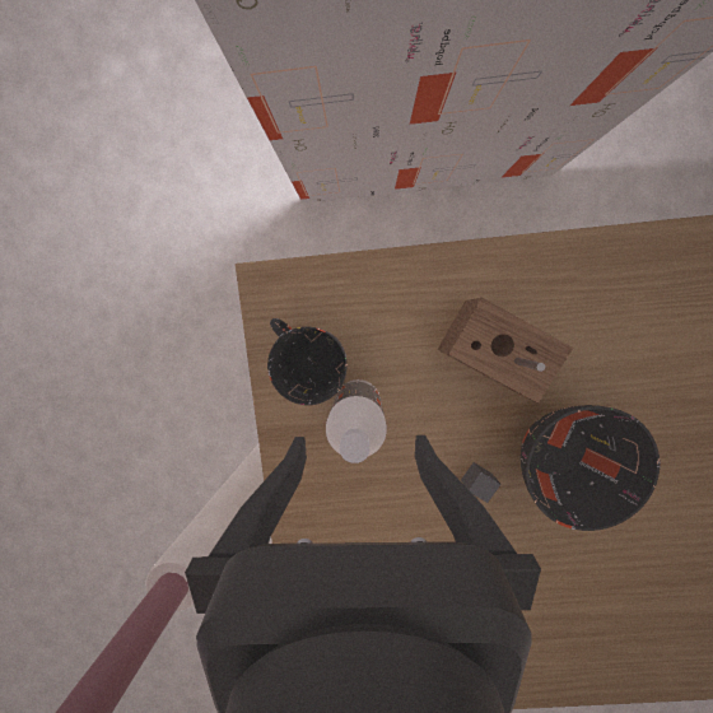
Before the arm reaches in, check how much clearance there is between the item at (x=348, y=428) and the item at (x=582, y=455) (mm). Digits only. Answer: 185
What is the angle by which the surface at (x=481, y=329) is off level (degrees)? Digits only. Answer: 0
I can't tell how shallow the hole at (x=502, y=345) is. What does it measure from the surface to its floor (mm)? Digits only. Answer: 39
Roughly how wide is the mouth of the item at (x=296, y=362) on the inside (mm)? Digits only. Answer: 95
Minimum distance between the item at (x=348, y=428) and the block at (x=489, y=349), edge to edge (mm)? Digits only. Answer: 107
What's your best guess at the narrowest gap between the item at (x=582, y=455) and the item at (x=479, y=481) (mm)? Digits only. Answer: 33
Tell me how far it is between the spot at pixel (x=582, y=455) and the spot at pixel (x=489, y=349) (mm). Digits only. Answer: 241
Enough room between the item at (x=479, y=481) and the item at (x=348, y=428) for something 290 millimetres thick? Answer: no
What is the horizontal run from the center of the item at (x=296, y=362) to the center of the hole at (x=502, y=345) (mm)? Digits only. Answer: 246
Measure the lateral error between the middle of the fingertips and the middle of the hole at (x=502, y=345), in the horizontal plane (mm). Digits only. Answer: 180
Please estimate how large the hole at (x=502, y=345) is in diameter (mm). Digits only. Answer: 29
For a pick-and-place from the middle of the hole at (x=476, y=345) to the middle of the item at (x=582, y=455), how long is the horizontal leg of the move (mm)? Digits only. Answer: 212
